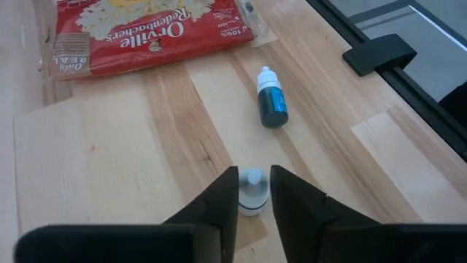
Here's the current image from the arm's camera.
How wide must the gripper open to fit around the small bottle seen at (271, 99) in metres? 0.018
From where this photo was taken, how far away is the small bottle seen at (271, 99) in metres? 0.163
